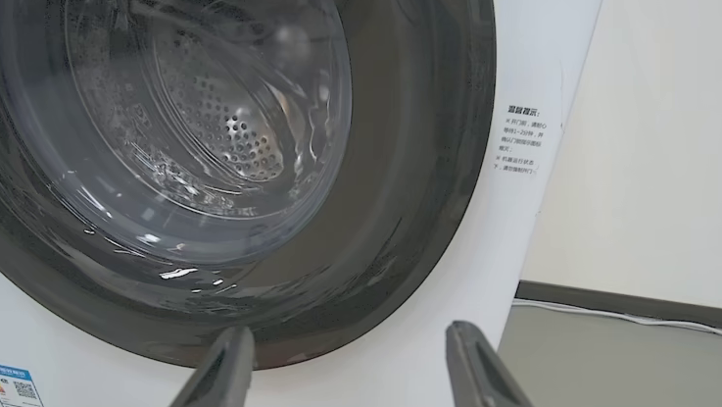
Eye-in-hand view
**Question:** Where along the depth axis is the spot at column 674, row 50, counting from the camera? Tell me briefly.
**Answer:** 29 inches from the camera.

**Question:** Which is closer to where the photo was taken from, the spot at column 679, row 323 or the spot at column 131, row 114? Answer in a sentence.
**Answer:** It's the spot at column 131, row 114.

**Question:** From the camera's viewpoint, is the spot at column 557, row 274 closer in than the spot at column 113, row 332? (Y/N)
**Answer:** N.

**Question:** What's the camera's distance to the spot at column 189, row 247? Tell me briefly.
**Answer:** 17 inches, roughly.

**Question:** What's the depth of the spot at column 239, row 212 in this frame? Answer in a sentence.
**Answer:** It's 17 inches away.

